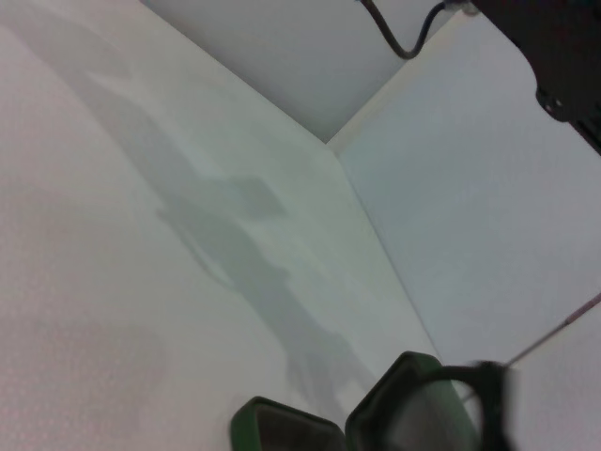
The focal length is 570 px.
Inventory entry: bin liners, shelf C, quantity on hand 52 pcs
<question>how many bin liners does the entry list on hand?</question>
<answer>The entry lists 52 pcs on hand.</answer>
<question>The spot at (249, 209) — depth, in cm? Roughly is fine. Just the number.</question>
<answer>47</answer>
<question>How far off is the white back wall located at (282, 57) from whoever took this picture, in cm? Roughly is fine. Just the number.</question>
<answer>69</answer>
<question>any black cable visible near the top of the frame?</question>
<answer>Yes, there's one</answer>
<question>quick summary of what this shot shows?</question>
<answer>A tilted view of a white surface with pale walls behind it, green-edged containers at the bottom, a blurry dark object in front of them, and black hardware with a cable at the top right.</answer>
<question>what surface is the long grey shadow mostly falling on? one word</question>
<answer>Table</answer>
